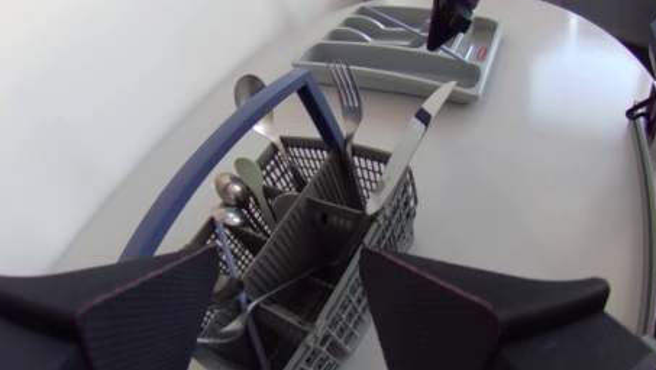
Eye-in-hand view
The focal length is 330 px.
Operator: At what distance from the camera does the point at (409, 328) appear? (in cm) Tell me briefly.
Robot: 7.7 cm, roughly.
Operator: At what distance from the camera does the point at (41, 228) appear? (in cm) Tell me briefly.
Robot: 47.6 cm, roughly.
Operator: At what distance from the camera does the point at (300, 18) appear? (in cm) Tell me briefly.
Robot: 98.8 cm, roughly.
Operator: At what distance from the camera does the point at (477, 185) appear? (in cm) Tell me briefly.
Robot: 37.2 cm, roughly.
Operator: At what distance from the camera does the point at (236, 350) appear? (in cm) Tell me briefly.
Robot: 24.8 cm, roughly.
Operator: At what distance from the camera does the point at (136, 6) appear? (in cm) Tell me briefly.
Robot: 55.0 cm, roughly.
